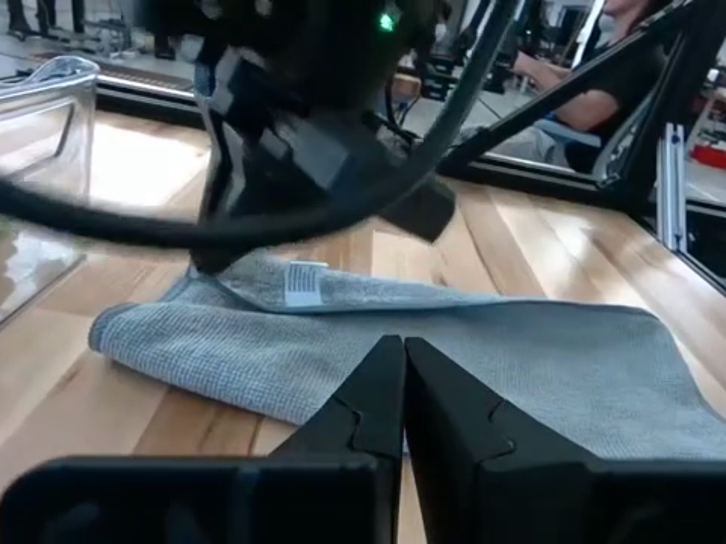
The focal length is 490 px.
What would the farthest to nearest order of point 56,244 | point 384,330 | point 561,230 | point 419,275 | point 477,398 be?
point 561,230
point 419,275
point 56,244
point 384,330
point 477,398

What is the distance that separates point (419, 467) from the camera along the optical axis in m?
0.09

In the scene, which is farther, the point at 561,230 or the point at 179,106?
the point at 179,106

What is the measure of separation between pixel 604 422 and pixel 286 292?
7.05 inches

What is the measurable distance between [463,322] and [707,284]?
0.30 m

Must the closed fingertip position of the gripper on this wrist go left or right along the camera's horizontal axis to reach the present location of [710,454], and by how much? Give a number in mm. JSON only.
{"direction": "right", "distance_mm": 157}

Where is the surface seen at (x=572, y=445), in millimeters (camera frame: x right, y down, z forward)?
(27, 22, 62)

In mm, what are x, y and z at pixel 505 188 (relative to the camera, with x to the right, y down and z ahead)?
(175, -103, 599)

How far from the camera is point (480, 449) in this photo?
2.36 inches

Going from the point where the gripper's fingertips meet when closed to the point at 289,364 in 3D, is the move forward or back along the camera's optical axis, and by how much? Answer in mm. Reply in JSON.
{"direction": "forward", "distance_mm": 123}

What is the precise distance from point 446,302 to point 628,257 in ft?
0.88

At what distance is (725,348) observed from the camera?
0.34m

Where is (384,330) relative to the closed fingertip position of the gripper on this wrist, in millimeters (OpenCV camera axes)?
(1, 13, 165)

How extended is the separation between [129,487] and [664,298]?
453mm

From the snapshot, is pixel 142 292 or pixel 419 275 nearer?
pixel 142 292

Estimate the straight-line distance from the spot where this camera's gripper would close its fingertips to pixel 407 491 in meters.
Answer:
0.10

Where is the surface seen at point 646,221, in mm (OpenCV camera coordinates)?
(335, -60, 574)

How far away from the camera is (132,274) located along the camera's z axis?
11.41 inches

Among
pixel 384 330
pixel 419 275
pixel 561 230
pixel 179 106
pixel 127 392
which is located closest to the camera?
pixel 127 392

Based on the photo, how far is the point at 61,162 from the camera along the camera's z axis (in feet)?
0.80

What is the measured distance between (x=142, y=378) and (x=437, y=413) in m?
0.18

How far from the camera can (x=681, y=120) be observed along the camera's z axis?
54.2cm

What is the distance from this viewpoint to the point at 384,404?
0.07m

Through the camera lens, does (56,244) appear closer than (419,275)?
Yes

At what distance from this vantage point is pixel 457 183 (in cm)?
57.9

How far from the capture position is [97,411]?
19.7 cm

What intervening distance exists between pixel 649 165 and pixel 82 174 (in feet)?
1.90
